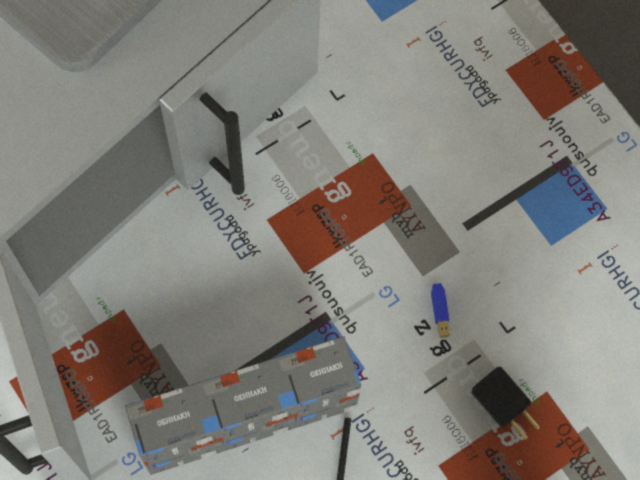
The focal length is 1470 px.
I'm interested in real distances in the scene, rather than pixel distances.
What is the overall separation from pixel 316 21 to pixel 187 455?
351 millimetres

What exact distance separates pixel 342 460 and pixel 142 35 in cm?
36.0

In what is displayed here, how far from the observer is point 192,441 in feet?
3.505

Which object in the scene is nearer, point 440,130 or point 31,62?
point 31,62

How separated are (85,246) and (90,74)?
176mm

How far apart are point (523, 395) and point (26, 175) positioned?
41.7cm

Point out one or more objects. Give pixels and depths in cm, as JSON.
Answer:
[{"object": "plug", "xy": [440, 309], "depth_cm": 117.4}]

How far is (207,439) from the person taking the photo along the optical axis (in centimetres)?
107.9

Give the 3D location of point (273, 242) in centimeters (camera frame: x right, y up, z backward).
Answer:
(-3.8, -0.2, -120.0)

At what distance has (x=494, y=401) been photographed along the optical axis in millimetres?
1142

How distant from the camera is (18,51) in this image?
1065 mm

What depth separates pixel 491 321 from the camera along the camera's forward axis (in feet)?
3.879

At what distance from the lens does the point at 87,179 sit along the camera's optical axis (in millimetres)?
1201

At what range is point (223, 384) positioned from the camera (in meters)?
1.073

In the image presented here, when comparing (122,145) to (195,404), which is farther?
(122,145)

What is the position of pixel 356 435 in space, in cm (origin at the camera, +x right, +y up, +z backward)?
(2.9, -15.4, -115.2)

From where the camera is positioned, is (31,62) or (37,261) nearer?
(31,62)

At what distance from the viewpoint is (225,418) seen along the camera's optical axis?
1.065m
